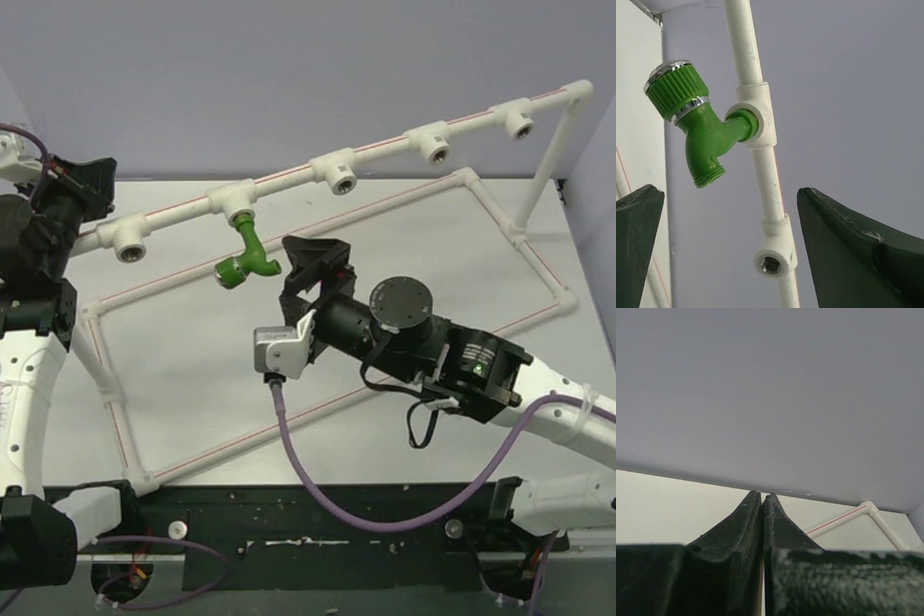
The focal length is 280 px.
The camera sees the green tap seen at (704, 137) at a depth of 6.8 inches.
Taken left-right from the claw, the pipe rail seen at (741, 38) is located 0.4 inches right.
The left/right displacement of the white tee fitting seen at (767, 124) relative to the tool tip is 1.3 inches right.
